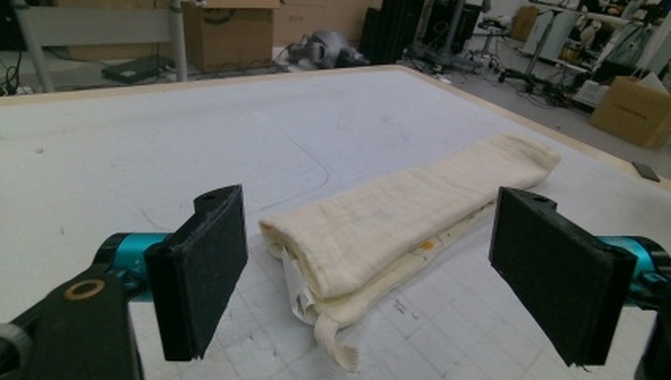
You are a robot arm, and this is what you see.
(1) What's the camera depth reading for the spot at pixel (x=284, y=225)? I need it in centimetres.
Solution: It's 19.9 centimeters away.
(2) What's the camera depth reading for the cloth near (x=396, y=222)? I need it in centimetres.
Solution: It's 22.5 centimeters away.
(3) What's the camera depth reading for the spot at pixel (x=295, y=292)? I need it in centimetres.
Solution: It's 17.5 centimeters away.
(4) What's the camera depth reading for the spot at pixel (x=367, y=208)? I need it in centimetres.
Solution: It's 23.5 centimeters away.
(5) What's the camera depth reading for the spot at pixel (x=75, y=148)? I need it in centimetres.
Solution: It's 26.8 centimeters away.
